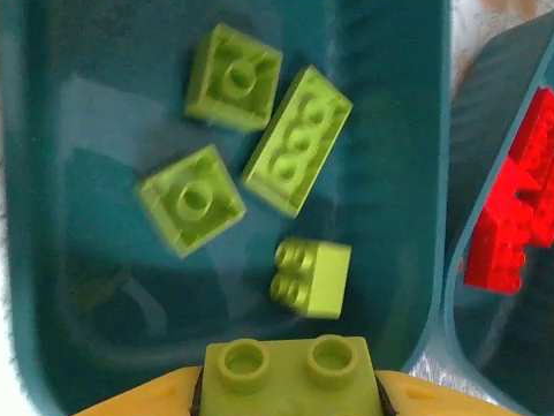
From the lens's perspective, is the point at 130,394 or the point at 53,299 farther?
the point at 53,299

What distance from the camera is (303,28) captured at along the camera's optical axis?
230 millimetres

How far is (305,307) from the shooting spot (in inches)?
7.93

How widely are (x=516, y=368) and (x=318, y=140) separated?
215mm

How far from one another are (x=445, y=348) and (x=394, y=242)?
55 mm

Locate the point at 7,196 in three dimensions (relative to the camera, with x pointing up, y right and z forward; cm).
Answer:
(0.3, -6.7, 11.2)

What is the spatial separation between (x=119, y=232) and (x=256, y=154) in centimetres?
6.9

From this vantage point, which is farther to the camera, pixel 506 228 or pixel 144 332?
pixel 506 228

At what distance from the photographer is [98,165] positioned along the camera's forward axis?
18.1 cm

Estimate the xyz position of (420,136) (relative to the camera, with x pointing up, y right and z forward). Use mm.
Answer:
(32, 64, 201)

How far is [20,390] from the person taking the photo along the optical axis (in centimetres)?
17.1

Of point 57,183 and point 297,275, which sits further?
point 297,275

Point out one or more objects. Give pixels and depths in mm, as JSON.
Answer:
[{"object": "light green four-stud plastic brick", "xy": [286, 408], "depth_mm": 80}]

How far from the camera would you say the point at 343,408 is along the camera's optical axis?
0.078 meters

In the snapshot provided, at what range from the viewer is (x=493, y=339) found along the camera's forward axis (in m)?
0.319

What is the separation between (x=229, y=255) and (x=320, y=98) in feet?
0.292

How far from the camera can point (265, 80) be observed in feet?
0.643

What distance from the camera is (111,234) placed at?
0.184 metres
